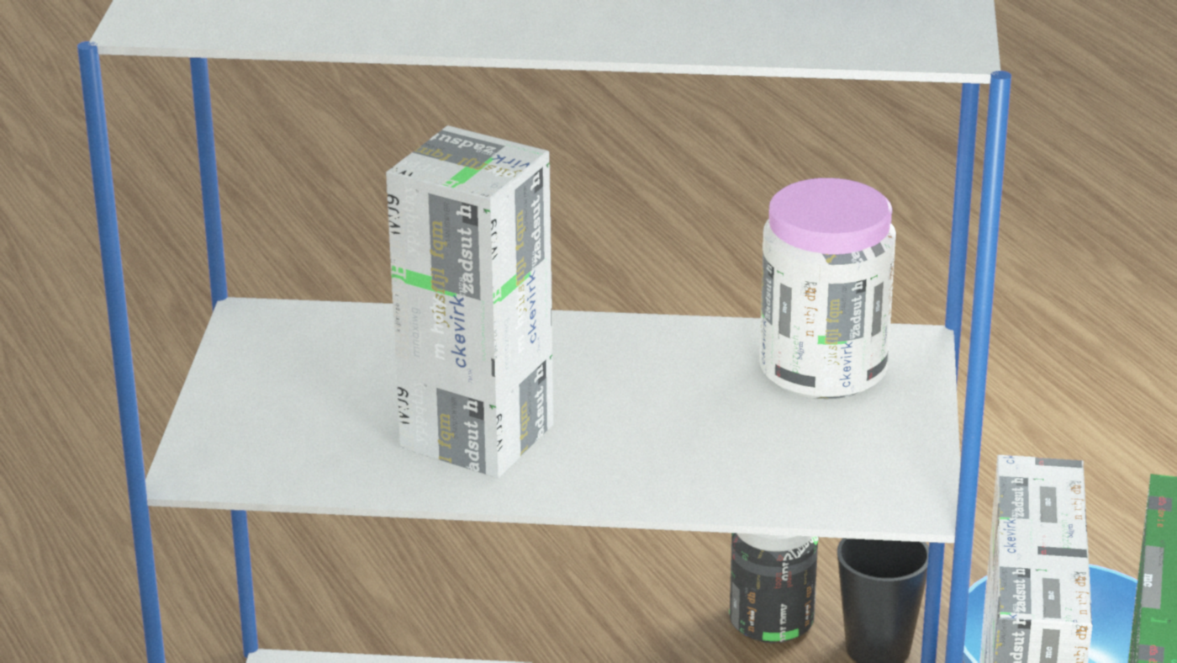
Q1. what is distance of the spot at 108,310 to the camera
Round it.
A1. ~1.6 metres

Q2. Of the cup at 881,596 and the box at 472,299, which sits deeper in the scene?
A2. the cup

Q3. Determine the distance from the spot at 366,282 to the box at 472,299. Round it.
A3. ~0.9 metres

Q4. Which object has the greater depth, the spot at 651,395 or the spot at 798,110?
A4. the spot at 798,110

Q5. What's the camera depth reading for the jar at 773,586? Round it.
A5. ~2.0 metres

